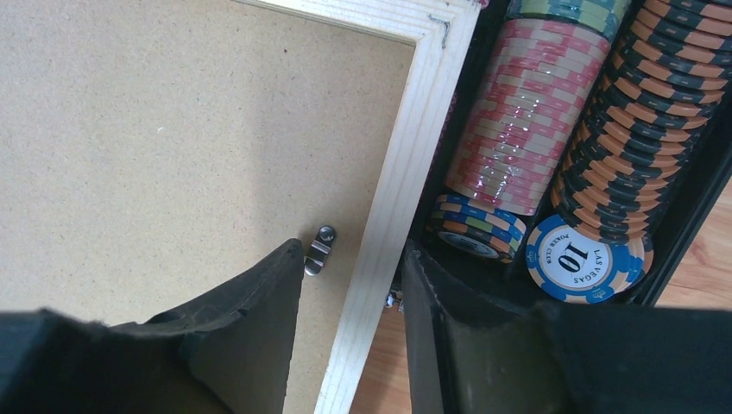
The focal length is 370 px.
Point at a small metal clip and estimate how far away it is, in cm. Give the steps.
Position in the image: (321, 245)
Edges: (308, 274), (330, 226)
Size in pixels = sqrt((330 - 308)^2 + (274 - 226)^2) = 53 px
Real size: about 2.4 cm
Depth = focal length * real size / size in pixels = 370 * 2.4 / 53 = 16.8 cm
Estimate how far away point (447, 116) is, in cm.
15.6
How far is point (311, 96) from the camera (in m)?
0.147
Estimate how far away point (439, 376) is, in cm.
6.8
